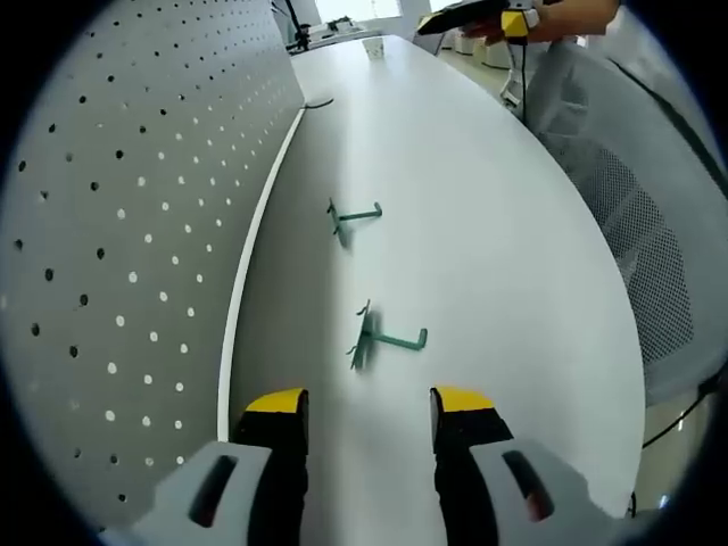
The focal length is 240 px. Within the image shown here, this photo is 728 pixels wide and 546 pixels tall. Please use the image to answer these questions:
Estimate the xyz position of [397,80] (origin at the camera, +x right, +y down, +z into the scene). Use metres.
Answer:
(0.065, -0.418, 0.382)

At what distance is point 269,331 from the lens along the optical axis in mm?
168

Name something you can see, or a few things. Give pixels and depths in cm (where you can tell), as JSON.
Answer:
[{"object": "white table", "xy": [489, 205], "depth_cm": 18.7}, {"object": "pegboard", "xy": [125, 228]}]

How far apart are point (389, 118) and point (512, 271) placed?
0.875ft

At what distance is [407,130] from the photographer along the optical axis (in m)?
0.264

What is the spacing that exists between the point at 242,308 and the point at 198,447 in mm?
121

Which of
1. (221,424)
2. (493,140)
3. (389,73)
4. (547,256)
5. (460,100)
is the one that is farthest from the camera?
(389,73)

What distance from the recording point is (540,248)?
15.9 centimetres

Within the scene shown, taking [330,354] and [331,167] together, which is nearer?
[330,354]

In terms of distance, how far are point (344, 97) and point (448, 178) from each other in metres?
0.319

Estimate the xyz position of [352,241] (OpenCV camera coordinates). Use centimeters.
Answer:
(-1.2, -2.9, 19.3)

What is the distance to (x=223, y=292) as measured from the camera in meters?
0.168

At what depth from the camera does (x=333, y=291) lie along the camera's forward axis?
0.572ft

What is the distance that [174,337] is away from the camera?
0.366ft

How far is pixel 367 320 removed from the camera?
160 mm

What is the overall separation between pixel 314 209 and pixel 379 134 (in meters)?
0.142

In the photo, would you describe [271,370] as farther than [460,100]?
No

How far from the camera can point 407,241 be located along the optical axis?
184 mm
